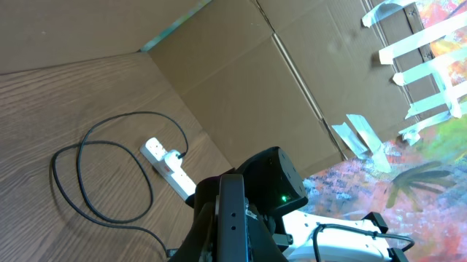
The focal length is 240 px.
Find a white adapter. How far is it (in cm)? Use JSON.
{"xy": [164, 160], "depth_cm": 60.8}
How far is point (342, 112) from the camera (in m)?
0.917
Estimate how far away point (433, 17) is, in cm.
76.5
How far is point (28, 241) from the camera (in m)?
0.329
